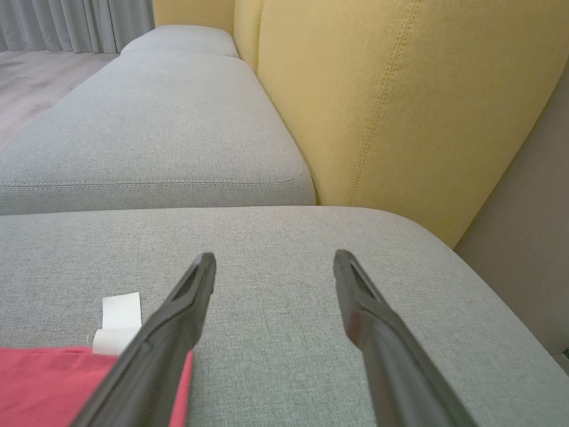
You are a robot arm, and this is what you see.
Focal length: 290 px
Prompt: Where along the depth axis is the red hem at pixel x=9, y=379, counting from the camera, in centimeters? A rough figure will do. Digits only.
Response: 15

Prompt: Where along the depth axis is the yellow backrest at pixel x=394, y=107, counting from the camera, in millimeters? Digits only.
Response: 423

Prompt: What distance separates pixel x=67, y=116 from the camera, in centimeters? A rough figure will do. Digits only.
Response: 55

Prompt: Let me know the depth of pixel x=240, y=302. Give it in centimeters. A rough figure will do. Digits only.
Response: 23

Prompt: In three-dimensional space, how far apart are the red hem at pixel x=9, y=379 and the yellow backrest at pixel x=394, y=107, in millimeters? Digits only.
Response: 481

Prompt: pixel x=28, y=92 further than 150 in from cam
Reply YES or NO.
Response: NO

